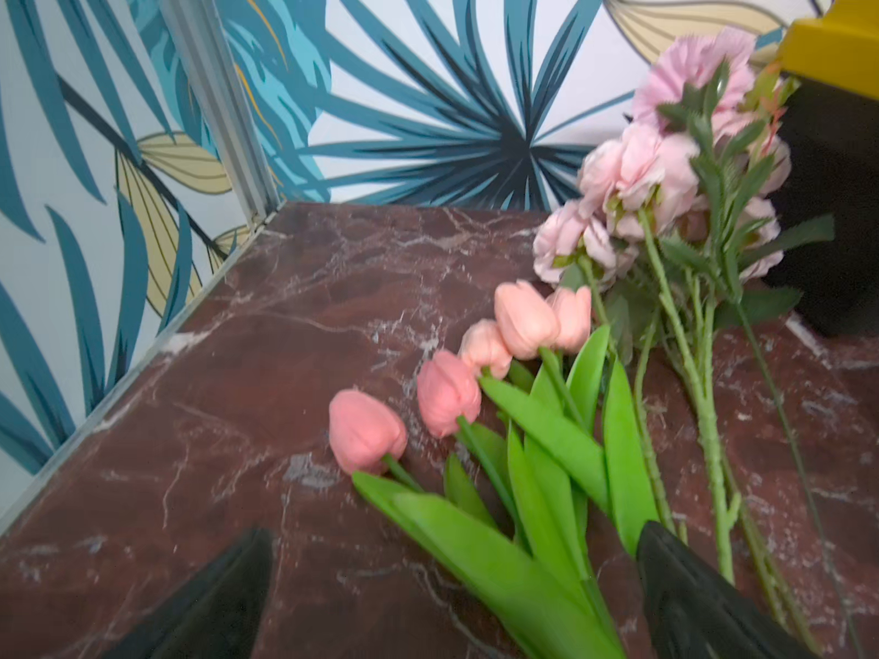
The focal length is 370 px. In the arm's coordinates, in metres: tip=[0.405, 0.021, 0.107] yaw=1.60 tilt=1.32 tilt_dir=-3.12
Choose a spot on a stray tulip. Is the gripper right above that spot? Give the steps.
Stray tulip: at (448, 387)
Spot straight below the gripper: (447, 630)
Offset right in the image ~ -0.001 m
Offset up in the image ~ 0.090 m
Image right, in the arm's axes = (cos(yaw), sin(yaw)) = (cos(1.60), sin(1.60)) = (-0.029, 1.000)
Image up, in the arm's axes = (-sin(yaw), cos(yaw)) = (-1.000, -0.029)
Move = offset right * image right + offset up * image up = -0.001 * (-0.029, 1.000) + 0.090 * (-1.000, -0.029) = (-0.090, -0.004) m
New position = tip + move = (0.405, 0.021) + (-0.090, -0.004) = (0.315, 0.017) m
Length of the move = sqrt((-0.090)**2 + (-0.004)**2) = 0.090 m
Lined up (within 0.02 m)? 0.090 >= 0.02, so no
